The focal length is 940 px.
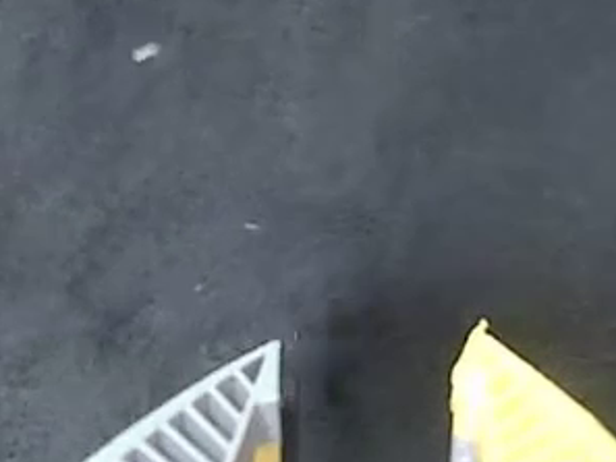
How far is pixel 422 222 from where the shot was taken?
5.01 inches

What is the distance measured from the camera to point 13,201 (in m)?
0.136

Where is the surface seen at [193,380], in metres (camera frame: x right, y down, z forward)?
(-0.016, 0.021, 0.135)

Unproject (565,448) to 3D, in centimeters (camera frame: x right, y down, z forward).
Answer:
(2.8, 2.4, 10.1)

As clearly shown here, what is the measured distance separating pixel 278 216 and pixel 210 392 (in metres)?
0.028

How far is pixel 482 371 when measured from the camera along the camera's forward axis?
11.4cm

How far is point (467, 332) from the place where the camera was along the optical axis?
0.422ft

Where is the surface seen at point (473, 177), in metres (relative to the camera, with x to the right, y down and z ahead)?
(0.022, -0.007, 0.125)

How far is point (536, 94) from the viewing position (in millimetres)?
122

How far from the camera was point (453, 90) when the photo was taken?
0.124m

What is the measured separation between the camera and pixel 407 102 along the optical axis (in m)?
0.125

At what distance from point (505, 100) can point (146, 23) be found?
0.050 meters

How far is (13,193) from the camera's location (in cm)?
13.6

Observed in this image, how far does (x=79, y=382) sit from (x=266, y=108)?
0.160 ft

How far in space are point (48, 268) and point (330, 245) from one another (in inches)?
1.62

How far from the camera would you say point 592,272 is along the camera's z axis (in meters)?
0.125
